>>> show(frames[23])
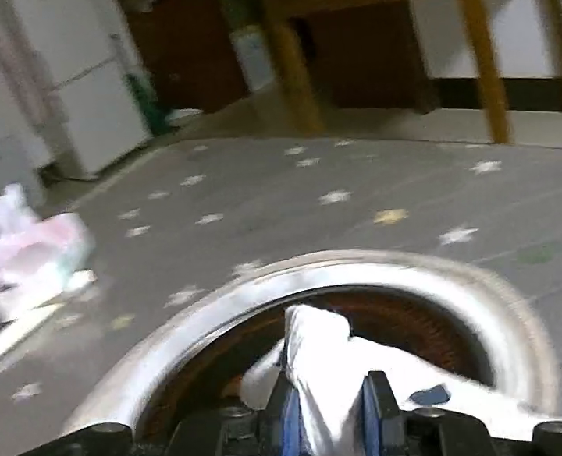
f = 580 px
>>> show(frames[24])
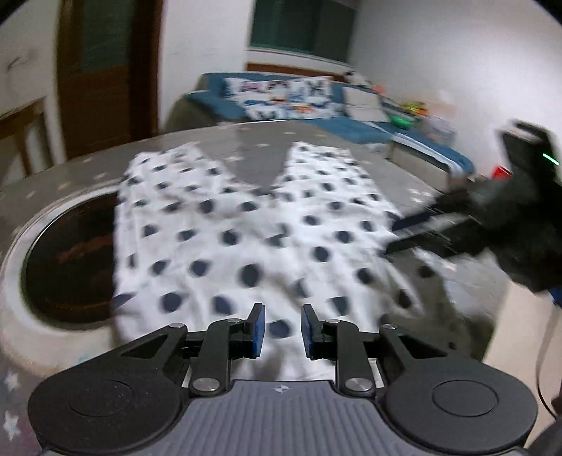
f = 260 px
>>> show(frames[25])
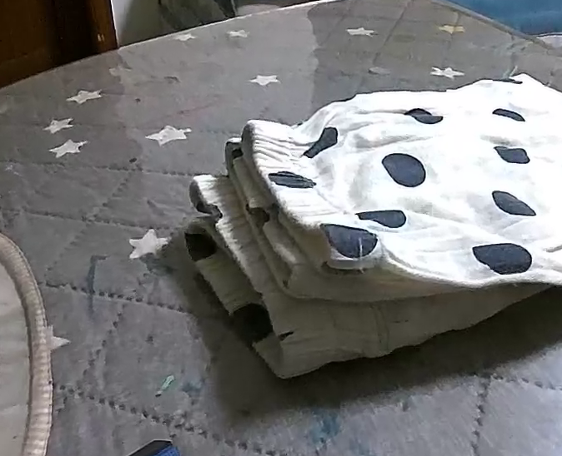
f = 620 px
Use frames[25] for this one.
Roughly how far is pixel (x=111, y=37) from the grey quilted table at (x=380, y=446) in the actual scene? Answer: Approx. 2.14 m.
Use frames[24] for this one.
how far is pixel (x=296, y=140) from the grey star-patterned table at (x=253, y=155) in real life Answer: Approx. 0.15 m.
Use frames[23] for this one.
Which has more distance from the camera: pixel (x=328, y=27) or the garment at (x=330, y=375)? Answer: Pixel (x=328, y=27).
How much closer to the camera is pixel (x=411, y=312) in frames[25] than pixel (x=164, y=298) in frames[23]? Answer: 0.27 m.
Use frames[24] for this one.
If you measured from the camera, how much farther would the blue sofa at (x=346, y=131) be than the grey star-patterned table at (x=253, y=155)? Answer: Approx. 1.62 m.
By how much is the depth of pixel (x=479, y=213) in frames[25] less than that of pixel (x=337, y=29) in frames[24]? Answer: 2.52 m.
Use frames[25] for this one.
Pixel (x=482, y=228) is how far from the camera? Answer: Approx. 0.24 m.
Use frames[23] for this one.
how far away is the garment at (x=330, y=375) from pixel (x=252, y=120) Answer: Approx. 3.21 m.
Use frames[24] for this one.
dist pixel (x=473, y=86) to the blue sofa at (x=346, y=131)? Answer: Approx. 1.82 m.
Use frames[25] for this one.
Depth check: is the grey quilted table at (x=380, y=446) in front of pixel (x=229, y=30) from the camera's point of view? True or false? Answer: True.
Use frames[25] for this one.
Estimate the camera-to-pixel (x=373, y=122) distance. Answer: Approx. 0.29 m.
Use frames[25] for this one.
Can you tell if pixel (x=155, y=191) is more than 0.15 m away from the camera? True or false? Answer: True.
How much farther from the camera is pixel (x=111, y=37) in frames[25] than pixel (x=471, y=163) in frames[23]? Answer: 1.58 m.
